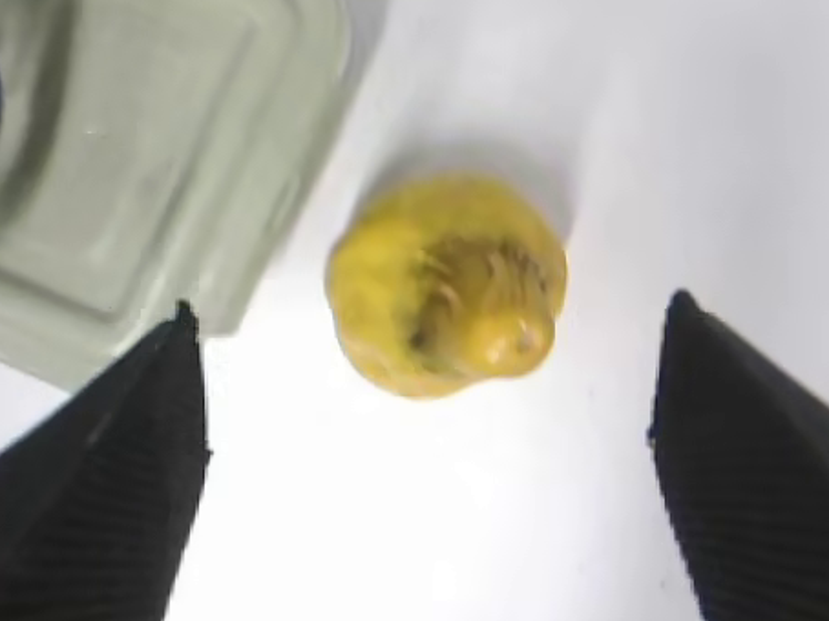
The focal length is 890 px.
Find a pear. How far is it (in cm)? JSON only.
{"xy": [450, 285], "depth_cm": 25.9}
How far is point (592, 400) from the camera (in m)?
0.320
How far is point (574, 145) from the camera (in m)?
0.318
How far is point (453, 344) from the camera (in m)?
0.252
